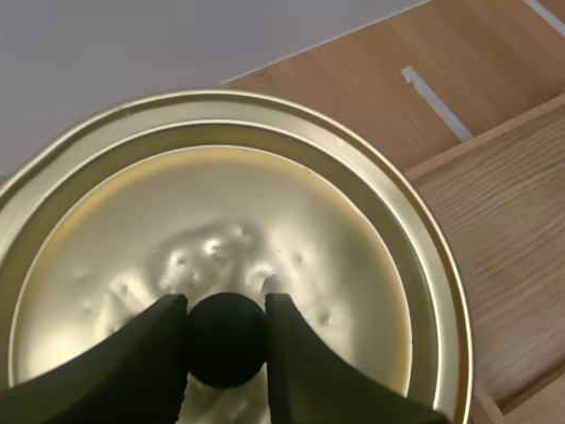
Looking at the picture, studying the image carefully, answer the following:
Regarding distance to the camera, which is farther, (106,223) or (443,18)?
(443,18)

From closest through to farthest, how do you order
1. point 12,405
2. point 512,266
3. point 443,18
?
point 12,405
point 512,266
point 443,18

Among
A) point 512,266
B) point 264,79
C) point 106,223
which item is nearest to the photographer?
point 106,223

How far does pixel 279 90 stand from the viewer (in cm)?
35.2

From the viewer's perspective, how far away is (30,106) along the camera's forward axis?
26.8 cm

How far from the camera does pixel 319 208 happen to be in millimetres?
161

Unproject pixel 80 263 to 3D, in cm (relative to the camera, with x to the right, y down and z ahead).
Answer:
(-7.2, 1.8, 14.6)

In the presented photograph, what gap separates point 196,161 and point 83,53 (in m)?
0.156

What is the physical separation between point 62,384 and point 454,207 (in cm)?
28.6

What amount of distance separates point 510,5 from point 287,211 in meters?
0.387

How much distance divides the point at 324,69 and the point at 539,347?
0.862 ft

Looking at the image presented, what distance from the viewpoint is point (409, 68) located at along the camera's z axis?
0.368 metres

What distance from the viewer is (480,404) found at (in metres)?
0.237

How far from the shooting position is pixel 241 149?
161 millimetres

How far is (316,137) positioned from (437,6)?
324 mm

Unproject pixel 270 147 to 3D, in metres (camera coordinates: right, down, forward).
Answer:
(-0.005, -0.025, 0.162)

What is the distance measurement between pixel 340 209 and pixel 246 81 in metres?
0.229

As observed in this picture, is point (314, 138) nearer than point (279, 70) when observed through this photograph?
Yes

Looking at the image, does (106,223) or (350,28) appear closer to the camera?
(106,223)

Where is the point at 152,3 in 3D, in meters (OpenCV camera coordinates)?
(-0.080, -0.128, 0.250)

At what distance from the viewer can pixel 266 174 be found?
6.32 inches

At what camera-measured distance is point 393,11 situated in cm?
38.9

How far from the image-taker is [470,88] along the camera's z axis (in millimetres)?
361
